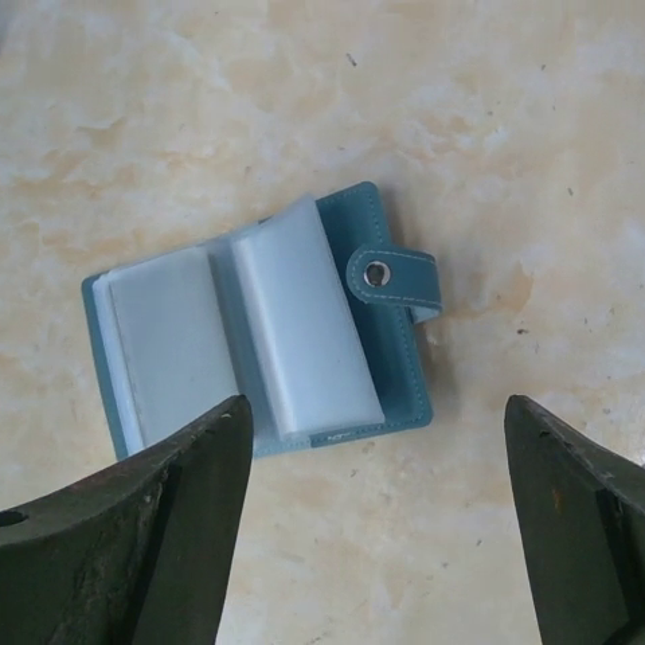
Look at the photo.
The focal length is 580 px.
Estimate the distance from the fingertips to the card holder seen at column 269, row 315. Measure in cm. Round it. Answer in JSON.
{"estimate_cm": 12}

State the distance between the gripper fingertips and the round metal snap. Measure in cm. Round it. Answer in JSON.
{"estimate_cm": 8}

